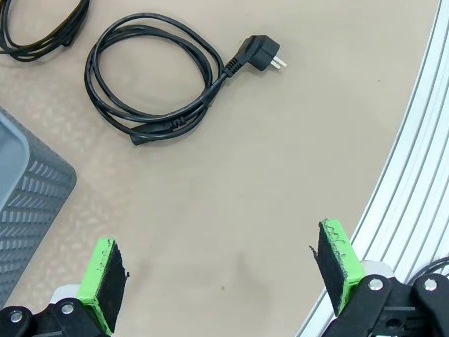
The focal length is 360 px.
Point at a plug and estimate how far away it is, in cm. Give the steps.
Position in the image: (258, 50)
Opposite edges: (251, 37), (255, 67)
Size in pixels = √((255 - 251)² + (67 - 37)²) = 30 px
Physical size ≈ 3.4 cm
Depth = focal length · physical size / size in pixels = 360 · 3.4 / 30 = 40.8 cm
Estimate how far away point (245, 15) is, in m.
0.435
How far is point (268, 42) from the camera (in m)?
0.390
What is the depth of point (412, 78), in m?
0.413
